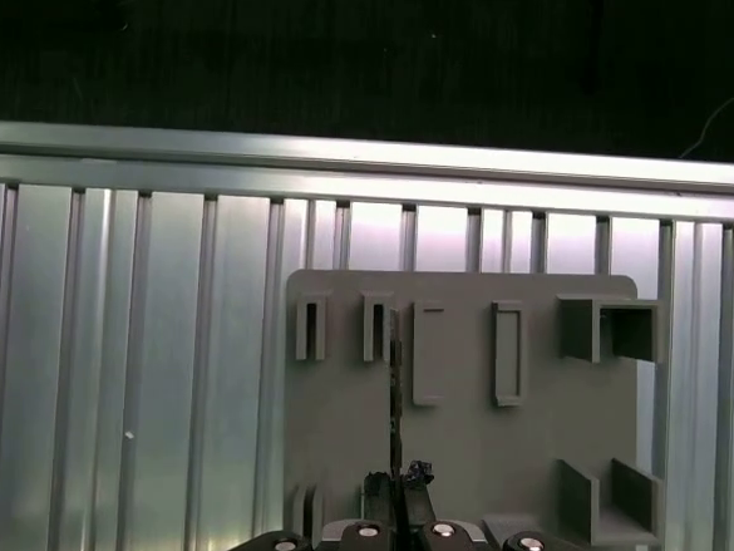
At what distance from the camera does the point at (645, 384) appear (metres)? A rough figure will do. 0.30 m
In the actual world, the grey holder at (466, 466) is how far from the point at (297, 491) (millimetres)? 98 mm
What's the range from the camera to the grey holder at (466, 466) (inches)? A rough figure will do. 11 in
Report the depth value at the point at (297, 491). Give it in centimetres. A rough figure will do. 28 cm
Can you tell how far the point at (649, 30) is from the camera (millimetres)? 1156 mm
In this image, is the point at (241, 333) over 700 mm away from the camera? No
